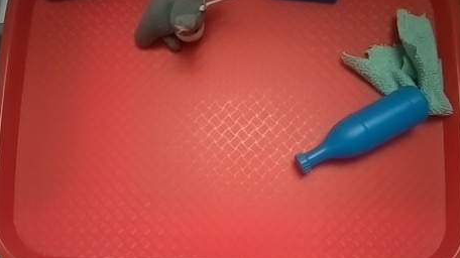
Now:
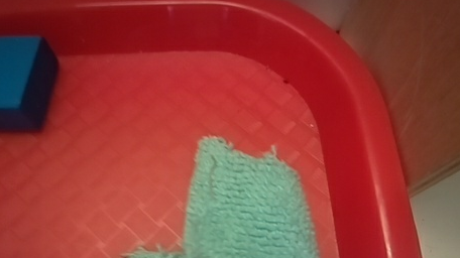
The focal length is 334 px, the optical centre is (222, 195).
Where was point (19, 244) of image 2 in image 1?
[336, 40]
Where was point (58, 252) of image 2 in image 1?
[348, 43]
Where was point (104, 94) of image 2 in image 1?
out of view
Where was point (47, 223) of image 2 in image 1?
[344, 34]
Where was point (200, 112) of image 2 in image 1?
[391, 1]
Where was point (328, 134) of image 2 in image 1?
[437, 13]
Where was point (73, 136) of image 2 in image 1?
[348, 6]
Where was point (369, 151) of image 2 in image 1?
[452, 18]
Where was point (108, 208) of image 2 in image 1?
[363, 31]
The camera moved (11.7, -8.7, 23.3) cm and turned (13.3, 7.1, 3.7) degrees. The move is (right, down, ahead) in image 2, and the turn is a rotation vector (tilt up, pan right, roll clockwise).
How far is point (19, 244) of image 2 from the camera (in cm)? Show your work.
Match in image 1: (336, 40)
Lens distortion: too large to triangulate
Depth: about 9.6 cm
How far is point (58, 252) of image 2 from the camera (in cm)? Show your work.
Match in image 1: (348, 43)
Lens distortion: small
Corrected for the turn = (348, 43) rotated by (-13.3, -7.1, -3.7) degrees = (289, 127)
Disparity in x = 289 - 58 = 231 px
Pixels from centre = 289 - 222 = 67 px
Depth = (focal length * move right - pixels from centre * move ahead) / disparity = (334 * 11.7 - 67 * 23.3) / 231 = (3907.8 - 1561.1) / 231 = 2346.7 / 231 = 10.2 cm
